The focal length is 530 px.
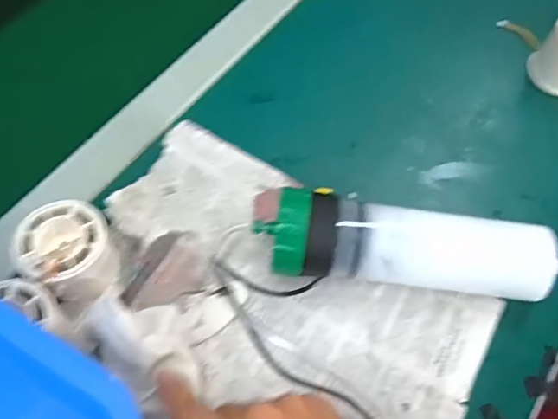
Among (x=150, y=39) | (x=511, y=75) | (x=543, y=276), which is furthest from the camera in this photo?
(x=150, y=39)

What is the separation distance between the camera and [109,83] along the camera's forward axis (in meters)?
0.586

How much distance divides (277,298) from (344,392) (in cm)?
8.7

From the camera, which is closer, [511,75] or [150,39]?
[511,75]

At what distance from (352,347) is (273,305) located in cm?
6.2

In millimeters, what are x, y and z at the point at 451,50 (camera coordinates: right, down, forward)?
(163, -150, 496)

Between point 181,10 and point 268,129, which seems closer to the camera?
point 268,129

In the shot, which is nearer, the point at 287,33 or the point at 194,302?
the point at 194,302

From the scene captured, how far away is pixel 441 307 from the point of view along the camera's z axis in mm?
378

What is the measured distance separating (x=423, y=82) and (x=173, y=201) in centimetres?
24.9

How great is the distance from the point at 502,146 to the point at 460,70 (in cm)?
8.6

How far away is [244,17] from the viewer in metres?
0.504

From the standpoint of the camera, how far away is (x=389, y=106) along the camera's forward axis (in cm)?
47.0

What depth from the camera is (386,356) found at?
14.25 inches

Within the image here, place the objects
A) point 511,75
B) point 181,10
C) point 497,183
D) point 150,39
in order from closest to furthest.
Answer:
point 497,183 < point 511,75 < point 150,39 < point 181,10

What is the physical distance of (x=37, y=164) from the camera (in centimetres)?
51.8

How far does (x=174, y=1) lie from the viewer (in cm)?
74.2

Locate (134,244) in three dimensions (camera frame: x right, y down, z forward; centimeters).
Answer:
(-10.7, 2.6, 39.9)

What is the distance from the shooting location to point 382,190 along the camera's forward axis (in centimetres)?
43.3

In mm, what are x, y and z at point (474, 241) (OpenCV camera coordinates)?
(133, 22, 358)

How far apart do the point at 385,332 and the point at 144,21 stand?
1.633 ft

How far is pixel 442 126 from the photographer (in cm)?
46.3

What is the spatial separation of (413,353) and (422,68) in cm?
26.4
